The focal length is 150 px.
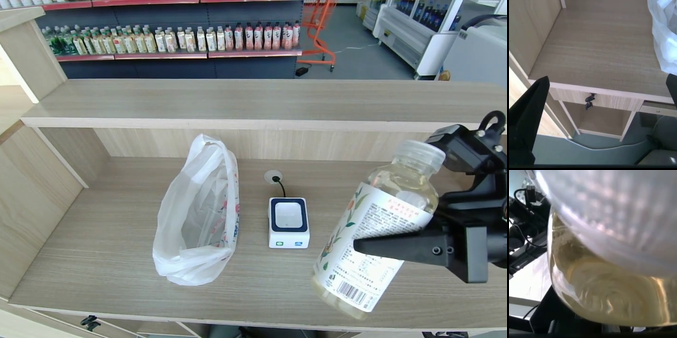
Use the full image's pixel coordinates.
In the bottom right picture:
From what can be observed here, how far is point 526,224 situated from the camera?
1.851 feet

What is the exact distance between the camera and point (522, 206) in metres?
0.538

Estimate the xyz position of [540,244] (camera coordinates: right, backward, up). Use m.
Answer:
(-0.201, -0.618, 0.036)

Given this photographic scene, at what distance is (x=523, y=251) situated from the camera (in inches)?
25.38

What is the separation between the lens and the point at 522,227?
0.569 metres

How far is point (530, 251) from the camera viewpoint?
2.092ft

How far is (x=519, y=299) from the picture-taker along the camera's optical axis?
1658 mm

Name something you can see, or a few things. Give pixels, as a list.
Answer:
- bottle (649, 263)

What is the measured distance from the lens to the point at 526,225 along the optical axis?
1.857 ft

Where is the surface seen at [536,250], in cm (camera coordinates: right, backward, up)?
(-22.3, -63.6, 1.4)

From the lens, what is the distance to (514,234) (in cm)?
59.0
